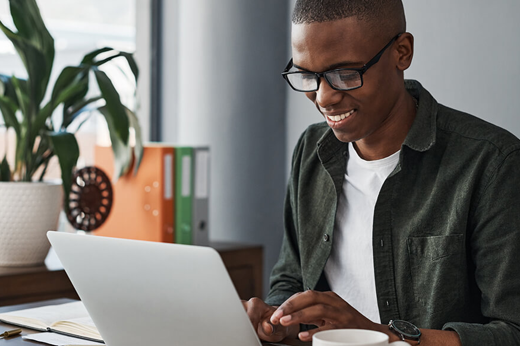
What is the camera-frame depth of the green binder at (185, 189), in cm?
259.2
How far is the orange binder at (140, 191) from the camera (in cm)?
257.0
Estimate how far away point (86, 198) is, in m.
2.441
